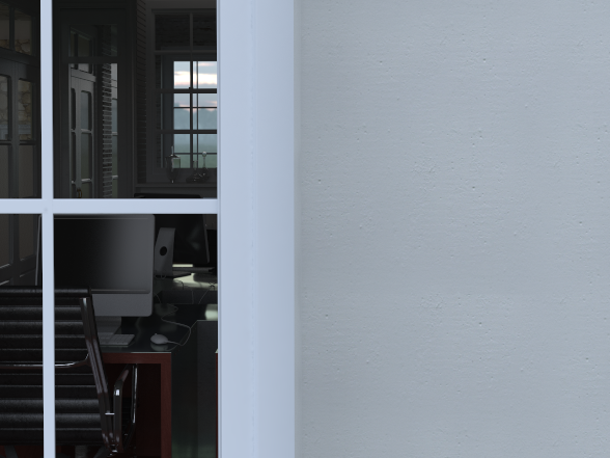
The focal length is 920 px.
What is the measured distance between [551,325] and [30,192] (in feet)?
18.9

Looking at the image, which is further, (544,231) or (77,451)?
(77,451)

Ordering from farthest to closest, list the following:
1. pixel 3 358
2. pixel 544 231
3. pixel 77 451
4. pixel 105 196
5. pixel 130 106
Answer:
1. pixel 105 196
2. pixel 130 106
3. pixel 77 451
4. pixel 3 358
5. pixel 544 231

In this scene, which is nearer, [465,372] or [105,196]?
[465,372]

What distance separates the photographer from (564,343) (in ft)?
5.02

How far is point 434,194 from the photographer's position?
1.52m

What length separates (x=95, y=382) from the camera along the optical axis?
3265 millimetres

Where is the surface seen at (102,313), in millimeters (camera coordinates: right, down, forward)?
(-826, 340, 3773)

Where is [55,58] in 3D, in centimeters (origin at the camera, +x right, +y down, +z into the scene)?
(-192, -131, 698)

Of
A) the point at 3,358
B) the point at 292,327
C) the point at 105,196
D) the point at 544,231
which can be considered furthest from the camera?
the point at 105,196

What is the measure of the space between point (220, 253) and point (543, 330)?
1.80 ft

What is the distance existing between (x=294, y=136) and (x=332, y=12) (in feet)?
1.09

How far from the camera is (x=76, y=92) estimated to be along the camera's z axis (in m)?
7.78

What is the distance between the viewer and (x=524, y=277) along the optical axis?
152cm

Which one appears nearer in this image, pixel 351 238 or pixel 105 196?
pixel 351 238

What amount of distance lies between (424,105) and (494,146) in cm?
13

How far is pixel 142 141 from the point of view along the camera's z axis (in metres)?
7.23

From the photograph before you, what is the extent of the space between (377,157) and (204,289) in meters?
3.51

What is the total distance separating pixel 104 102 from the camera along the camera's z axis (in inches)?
336

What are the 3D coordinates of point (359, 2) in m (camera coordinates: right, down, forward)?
(0.09, -0.37, 1.49)

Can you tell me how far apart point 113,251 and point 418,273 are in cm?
247

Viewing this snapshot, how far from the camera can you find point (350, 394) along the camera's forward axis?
5.08 feet

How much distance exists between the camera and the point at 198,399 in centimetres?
409
